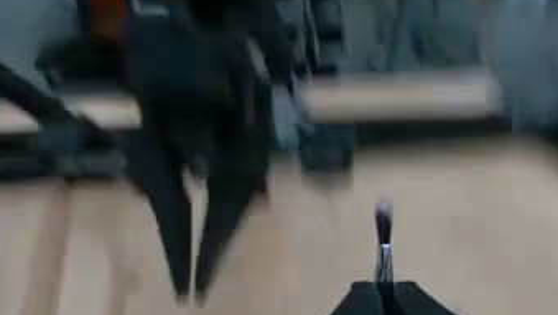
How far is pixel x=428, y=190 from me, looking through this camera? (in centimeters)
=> About 53.7 cm
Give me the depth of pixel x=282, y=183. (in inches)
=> About 21.2 in
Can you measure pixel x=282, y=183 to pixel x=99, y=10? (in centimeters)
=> About 204.2 cm
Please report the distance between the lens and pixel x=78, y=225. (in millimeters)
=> About 479 mm
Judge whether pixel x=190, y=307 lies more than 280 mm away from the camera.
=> Yes
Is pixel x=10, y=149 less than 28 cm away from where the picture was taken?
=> No
